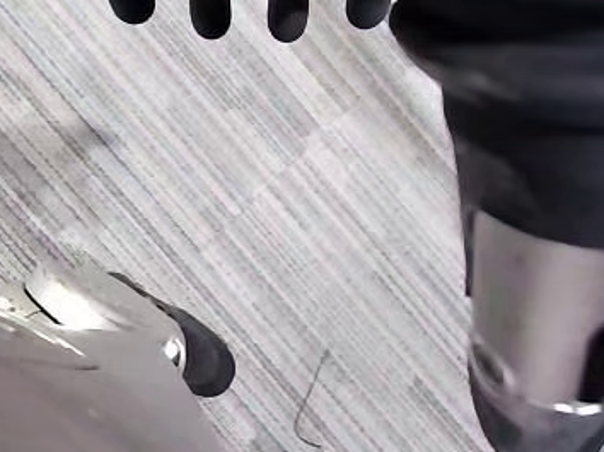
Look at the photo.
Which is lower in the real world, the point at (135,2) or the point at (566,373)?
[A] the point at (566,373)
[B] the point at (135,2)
[B]
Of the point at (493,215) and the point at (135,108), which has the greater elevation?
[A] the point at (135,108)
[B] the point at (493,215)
[B]
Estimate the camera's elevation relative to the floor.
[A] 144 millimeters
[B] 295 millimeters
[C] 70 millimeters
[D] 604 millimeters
[D]
